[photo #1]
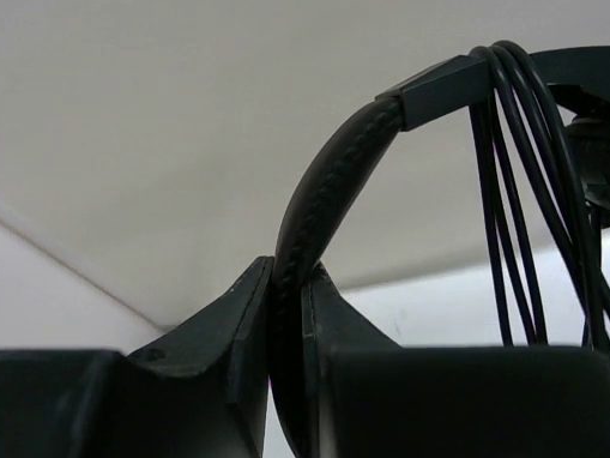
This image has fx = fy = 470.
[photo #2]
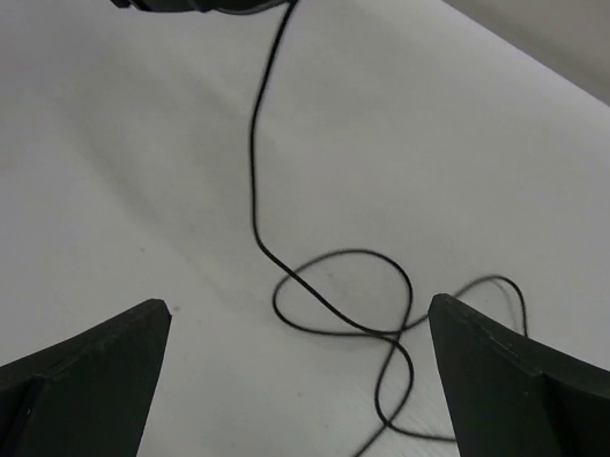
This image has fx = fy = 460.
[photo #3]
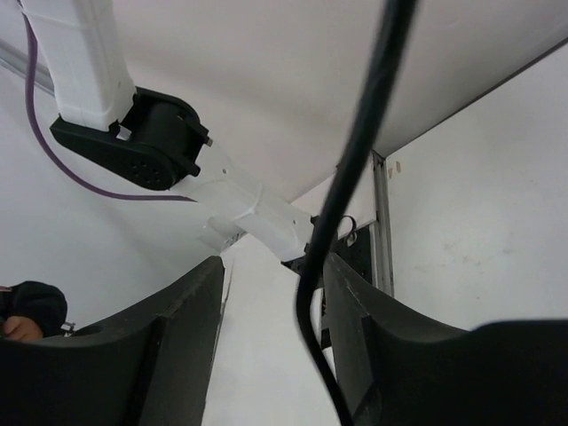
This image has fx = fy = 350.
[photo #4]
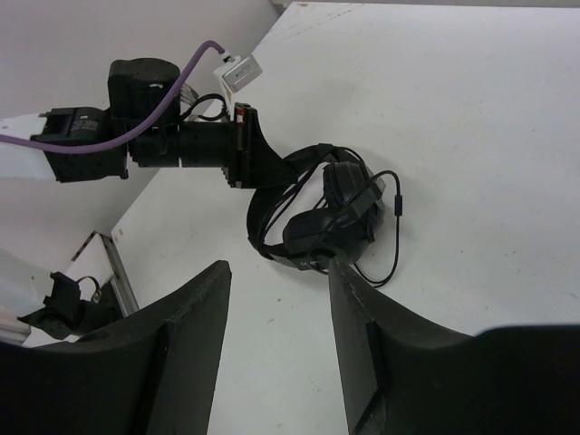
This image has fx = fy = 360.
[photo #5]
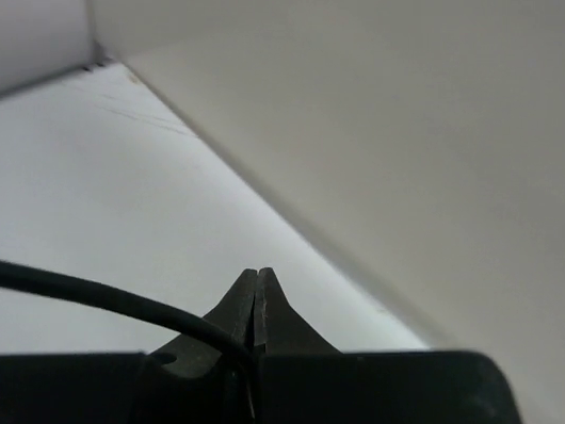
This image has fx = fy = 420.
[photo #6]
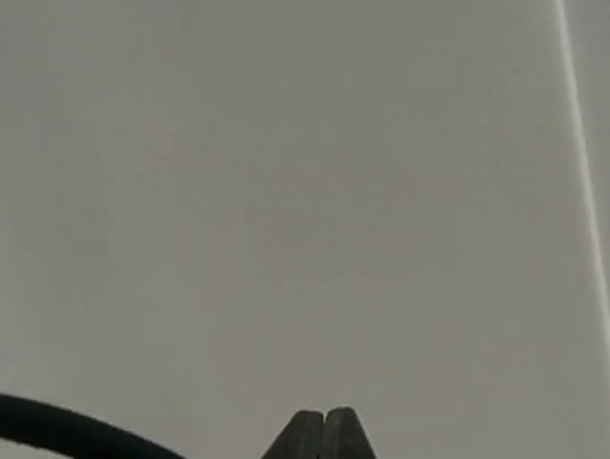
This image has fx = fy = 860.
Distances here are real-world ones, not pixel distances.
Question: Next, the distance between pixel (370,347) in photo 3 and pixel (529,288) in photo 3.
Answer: ~38.9 cm

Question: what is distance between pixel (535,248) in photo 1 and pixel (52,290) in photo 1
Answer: ~61.4 cm

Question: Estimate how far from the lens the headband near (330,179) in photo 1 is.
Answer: ~12.0 cm

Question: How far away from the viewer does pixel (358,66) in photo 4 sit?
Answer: ~58.8 cm

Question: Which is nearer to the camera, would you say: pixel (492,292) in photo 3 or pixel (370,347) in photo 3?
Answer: pixel (370,347) in photo 3

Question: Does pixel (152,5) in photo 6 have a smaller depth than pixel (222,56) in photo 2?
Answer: yes

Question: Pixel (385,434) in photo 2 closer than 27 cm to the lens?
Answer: no

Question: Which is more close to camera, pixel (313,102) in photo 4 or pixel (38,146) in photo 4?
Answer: pixel (38,146) in photo 4

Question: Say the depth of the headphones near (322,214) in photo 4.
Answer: ~36.1 cm

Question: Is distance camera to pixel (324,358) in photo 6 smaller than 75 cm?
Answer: yes

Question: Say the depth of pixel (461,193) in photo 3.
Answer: ~49.9 cm

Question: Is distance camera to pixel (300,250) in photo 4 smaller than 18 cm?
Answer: no

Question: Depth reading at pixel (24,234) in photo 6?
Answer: ~48.8 cm

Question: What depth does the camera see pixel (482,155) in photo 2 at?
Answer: ~47.3 cm

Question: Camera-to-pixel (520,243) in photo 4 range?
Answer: ~33.2 cm

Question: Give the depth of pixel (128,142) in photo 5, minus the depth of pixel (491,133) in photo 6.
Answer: 27.8 cm

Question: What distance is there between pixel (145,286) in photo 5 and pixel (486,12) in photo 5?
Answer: ~49.4 cm

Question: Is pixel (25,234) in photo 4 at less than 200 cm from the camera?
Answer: yes

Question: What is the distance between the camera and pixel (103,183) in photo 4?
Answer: ~86.9 cm

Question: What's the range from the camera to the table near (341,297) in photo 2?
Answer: ~40.0 cm

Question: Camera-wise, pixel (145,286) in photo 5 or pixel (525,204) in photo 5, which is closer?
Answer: pixel (525,204) in photo 5

